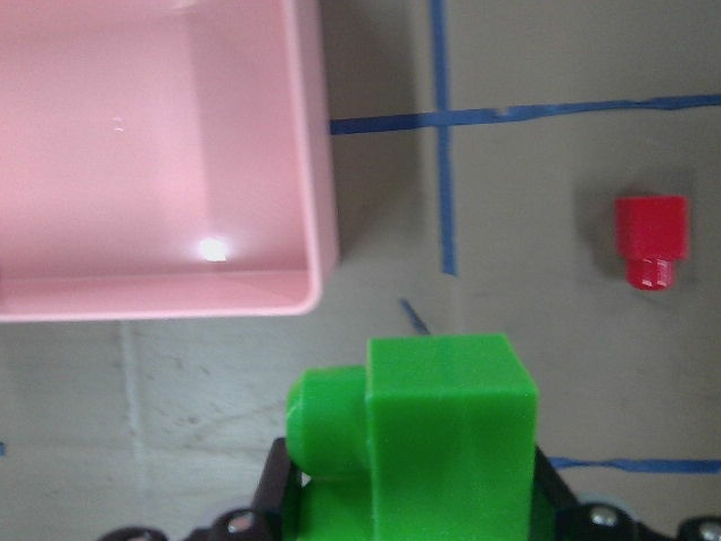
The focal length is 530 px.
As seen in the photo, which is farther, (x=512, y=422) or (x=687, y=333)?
(x=687, y=333)

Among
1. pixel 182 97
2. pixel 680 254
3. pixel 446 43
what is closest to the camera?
pixel 680 254

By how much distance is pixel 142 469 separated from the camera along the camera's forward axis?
1.382 feet

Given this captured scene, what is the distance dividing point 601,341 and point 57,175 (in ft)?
1.34

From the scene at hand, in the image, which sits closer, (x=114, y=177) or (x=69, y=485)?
(x=114, y=177)

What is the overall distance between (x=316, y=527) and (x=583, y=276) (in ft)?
0.96

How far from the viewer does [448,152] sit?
355mm

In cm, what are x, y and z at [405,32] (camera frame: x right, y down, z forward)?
(3.0, -15.7, 34.9)

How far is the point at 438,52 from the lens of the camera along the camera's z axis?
1.141 ft

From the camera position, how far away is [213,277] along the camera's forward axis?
0.39 metres

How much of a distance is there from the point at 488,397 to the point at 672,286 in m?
0.29

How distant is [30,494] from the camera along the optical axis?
44.1cm

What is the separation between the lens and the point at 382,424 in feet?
0.37

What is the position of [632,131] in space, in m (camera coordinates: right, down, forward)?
(0.174, -0.089, 0.336)

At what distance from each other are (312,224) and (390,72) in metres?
0.14

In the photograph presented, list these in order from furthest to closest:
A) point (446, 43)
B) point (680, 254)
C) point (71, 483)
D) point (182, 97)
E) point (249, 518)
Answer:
point (71, 483) → point (182, 97) → point (446, 43) → point (680, 254) → point (249, 518)

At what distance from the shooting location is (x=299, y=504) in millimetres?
123

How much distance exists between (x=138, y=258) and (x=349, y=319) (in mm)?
165

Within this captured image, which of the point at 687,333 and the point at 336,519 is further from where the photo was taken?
the point at 687,333

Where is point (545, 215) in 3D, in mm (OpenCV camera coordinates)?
(123, -37, 351)

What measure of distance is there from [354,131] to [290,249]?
94 millimetres

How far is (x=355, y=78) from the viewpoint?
357 millimetres

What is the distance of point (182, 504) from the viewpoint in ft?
1.38
